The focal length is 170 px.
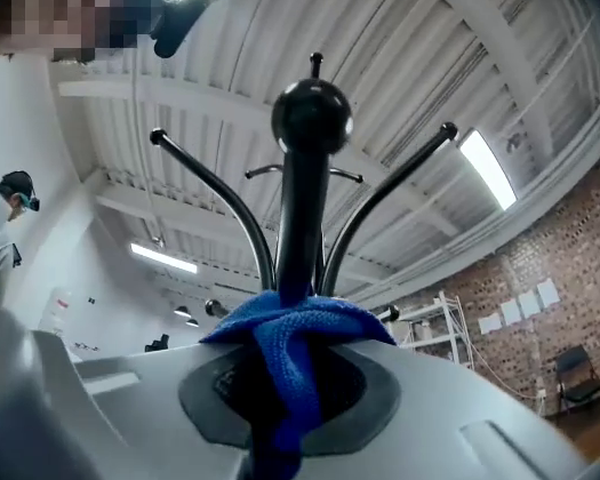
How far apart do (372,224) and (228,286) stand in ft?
13.384

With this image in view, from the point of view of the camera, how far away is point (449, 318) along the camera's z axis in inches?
66.45

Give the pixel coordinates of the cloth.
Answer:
(293, 336)

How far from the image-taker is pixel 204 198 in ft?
7.351

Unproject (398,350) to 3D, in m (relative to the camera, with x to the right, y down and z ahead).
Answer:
(0.054, 0.060, 0.077)

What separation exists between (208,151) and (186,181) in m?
0.608

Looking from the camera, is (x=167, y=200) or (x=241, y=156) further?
(x=167, y=200)

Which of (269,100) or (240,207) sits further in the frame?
(269,100)

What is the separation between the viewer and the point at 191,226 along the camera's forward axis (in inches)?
87.81

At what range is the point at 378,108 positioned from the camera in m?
1.280

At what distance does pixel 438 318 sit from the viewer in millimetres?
2291

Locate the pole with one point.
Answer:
(301,217)

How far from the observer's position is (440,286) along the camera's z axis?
2.486 m

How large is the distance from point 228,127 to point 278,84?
2.114 feet

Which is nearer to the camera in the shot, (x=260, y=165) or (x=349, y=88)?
(x=349, y=88)

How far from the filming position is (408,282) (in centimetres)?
305.9

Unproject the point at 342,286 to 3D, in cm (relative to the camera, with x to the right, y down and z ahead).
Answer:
(104.7, 114.3, 413.0)

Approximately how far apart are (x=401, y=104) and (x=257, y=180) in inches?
68.02

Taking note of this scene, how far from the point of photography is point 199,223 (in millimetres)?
2305
